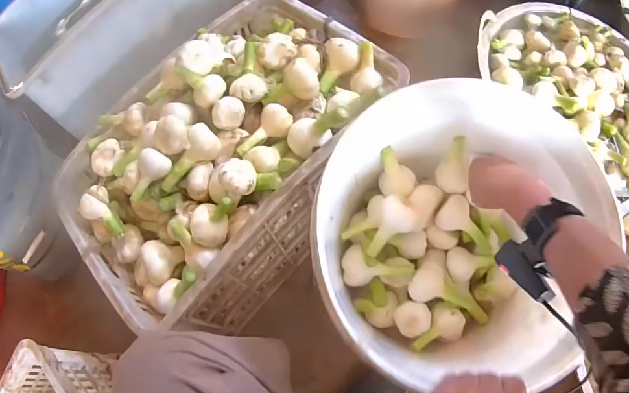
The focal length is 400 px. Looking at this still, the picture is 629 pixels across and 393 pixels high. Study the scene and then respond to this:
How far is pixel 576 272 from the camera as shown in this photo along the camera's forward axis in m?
0.272

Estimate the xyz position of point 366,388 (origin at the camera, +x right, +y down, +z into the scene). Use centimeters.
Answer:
(7.9, 32.2, 61.3)

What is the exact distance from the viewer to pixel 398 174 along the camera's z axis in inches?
20.90

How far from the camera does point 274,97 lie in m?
0.562

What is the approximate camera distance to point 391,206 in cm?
50.2

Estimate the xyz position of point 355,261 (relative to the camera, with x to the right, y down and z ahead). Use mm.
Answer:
(60, 94, 575)

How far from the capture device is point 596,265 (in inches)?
10.30

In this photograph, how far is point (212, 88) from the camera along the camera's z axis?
537 mm

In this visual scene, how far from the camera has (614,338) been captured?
7.84 inches

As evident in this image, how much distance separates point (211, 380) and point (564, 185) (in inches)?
17.43

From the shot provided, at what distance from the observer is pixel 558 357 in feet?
1.062

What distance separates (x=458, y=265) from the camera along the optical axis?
1.859ft

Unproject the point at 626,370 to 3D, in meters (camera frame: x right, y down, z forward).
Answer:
(0.201, 0.112, 0.182)
